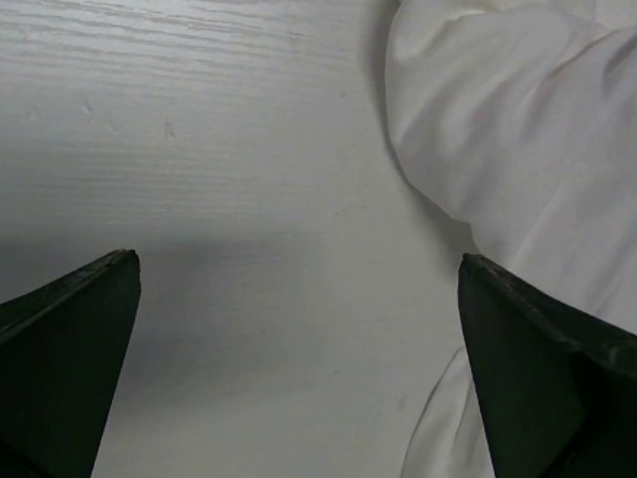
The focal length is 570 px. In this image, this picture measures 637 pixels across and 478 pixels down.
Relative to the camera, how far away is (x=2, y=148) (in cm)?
20.1

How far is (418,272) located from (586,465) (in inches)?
8.54

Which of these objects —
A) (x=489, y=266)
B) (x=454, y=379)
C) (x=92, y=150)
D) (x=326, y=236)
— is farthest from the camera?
(x=454, y=379)

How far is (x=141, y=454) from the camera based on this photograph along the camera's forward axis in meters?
0.255

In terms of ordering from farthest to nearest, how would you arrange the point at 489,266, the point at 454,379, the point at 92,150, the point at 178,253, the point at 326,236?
the point at 454,379, the point at 326,236, the point at 178,253, the point at 92,150, the point at 489,266

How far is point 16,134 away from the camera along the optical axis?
20.2cm

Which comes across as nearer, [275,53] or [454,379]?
[275,53]

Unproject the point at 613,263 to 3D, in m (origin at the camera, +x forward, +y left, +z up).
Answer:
(0.273, -0.141, -0.012)

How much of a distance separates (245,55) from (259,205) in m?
0.064

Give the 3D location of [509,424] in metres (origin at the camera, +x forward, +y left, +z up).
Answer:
(0.111, -0.036, -0.035)

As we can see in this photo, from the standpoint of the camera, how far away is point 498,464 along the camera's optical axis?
0.392ft

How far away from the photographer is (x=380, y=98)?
0.260 m

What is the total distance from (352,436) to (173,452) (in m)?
0.093

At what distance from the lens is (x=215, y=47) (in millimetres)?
223

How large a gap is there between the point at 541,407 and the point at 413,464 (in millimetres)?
246

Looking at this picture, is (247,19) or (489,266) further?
(247,19)

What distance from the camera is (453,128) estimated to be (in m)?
0.247

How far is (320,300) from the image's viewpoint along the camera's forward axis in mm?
274

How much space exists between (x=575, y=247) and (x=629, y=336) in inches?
7.54

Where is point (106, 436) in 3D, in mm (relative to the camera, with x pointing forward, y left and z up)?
(246, 90, -84)

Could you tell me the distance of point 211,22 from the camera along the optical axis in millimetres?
220

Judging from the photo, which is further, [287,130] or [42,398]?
[287,130]

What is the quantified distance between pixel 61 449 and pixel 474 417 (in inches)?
9.90
